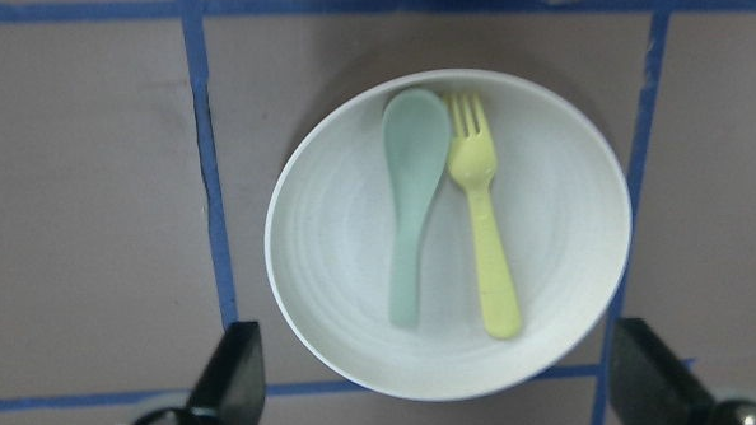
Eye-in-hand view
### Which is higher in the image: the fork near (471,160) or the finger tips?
The fork near (471,160)

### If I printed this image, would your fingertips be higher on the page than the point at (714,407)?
Yes

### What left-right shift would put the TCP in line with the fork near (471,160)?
Right: 2.6 cm

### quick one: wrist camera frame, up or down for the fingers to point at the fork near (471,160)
Up

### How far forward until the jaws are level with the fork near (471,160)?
15.9 cm

